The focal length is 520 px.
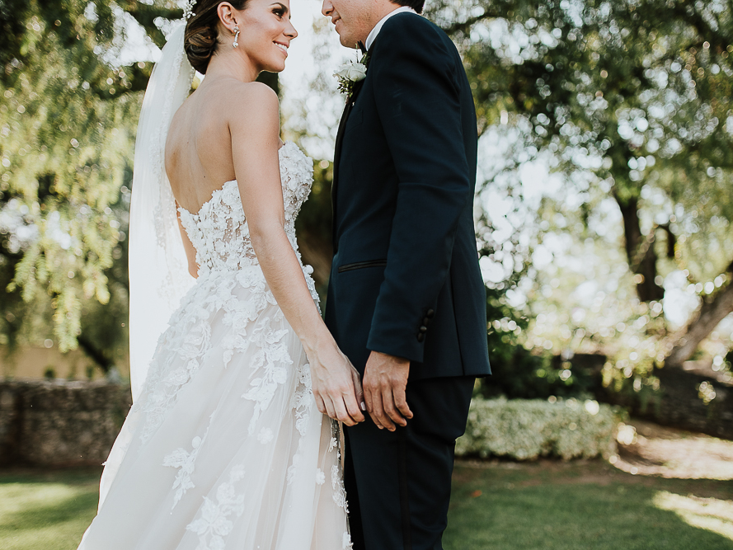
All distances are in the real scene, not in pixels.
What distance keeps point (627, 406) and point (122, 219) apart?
9.67 m

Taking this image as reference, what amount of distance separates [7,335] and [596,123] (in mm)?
10924

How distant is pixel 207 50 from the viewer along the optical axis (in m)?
2.03

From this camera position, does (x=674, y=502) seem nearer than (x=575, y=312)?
Yes

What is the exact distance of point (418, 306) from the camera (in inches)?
48.1

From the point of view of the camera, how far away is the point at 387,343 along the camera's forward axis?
122 centimetres

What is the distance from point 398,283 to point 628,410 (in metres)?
8.88

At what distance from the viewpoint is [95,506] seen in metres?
4.76

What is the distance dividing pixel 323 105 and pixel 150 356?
4618 mm

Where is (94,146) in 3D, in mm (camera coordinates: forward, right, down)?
(4152, -2192, -1036)

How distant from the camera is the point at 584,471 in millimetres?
6398

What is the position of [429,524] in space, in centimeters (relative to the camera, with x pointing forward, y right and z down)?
(133, 16, 64)

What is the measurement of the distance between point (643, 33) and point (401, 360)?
4935 mm

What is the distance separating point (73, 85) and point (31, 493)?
3933mm

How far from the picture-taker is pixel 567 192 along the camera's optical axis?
5819 mm

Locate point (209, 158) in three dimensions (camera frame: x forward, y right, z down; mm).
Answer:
(1737, -529, -390)

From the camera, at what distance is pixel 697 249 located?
27.4 feet

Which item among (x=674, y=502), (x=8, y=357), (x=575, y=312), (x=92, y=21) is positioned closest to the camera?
(x=92, y=21)

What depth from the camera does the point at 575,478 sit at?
6030 mm

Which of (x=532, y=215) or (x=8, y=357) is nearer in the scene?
(x=532, y=215)

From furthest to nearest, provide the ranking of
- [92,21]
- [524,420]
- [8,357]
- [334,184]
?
[8,357] > [524,420] > [92,21] > [334,184]

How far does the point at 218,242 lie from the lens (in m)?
1.84
